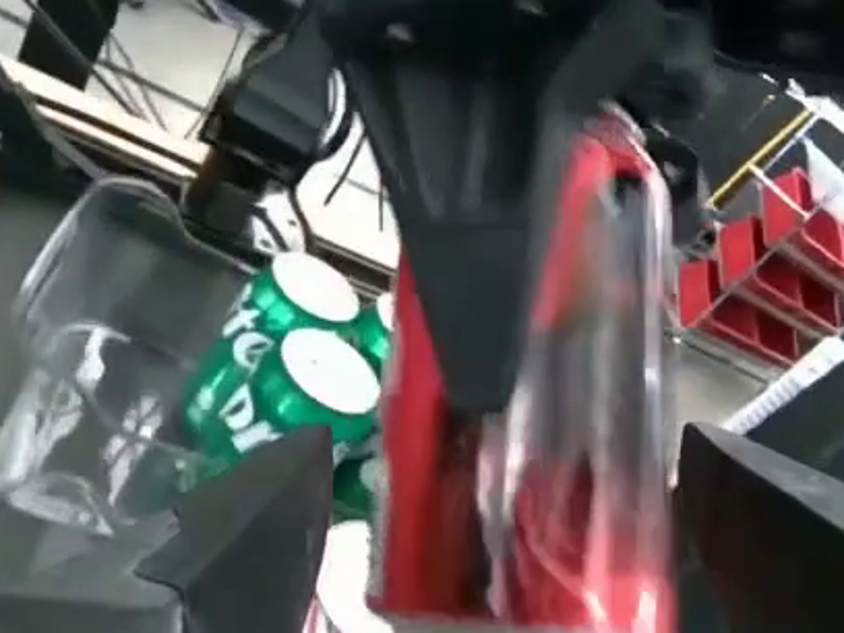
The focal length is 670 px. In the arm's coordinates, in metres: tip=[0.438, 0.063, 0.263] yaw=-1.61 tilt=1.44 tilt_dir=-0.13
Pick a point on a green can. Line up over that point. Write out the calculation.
Green can: at (296, 294)
Going straight down, the gripper lands at: (407, 560)
Gap right in the picture ≈ -0.025 m
Gap up in the picture ≈ 0.240 m
Picture right, in the arm's axes = (cos(yaw), sin(yaw)) = (cos(-1.61), sin(-1.61)) = (-0.039, -0.999)
Picture up, in the arm's axes = (-sin(yaw), cos(yaw)) = (0.999, -0.039)
Move = gap right × picture right + gap up × picture up = -0.025 × (-0.039, -0.999) + 0.240 × (0.999, -0.039) = (0.241, 0.016) m
Target = tip + move = (0.438, 0.063) + (0.241, 0.016) = (0.679, 0.079) m
Distance to move = √(0.241² + 0.016²) = 0.242 m
Lined up already (within 0.02 m)? 0.242 ≥ 0.02, so no
